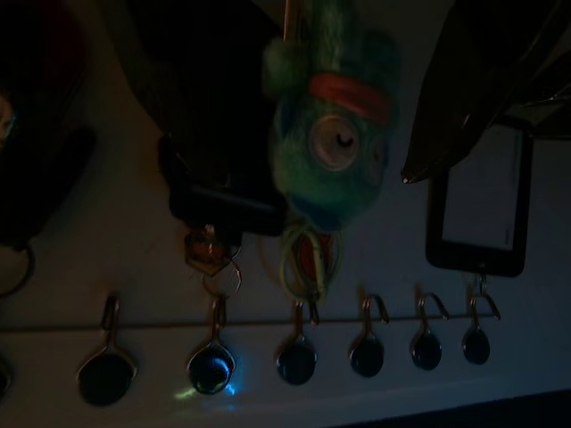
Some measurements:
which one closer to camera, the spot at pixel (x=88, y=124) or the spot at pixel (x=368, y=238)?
spot at pixel (x=88, y=124)

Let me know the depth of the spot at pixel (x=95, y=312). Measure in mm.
153

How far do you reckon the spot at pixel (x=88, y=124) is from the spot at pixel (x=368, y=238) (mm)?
153

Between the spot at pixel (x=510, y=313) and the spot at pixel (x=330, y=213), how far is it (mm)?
171

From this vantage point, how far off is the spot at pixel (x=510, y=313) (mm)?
241

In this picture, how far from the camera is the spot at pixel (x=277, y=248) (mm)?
182

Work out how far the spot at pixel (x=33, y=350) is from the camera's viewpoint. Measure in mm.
145

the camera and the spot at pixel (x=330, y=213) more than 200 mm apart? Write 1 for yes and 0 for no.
0

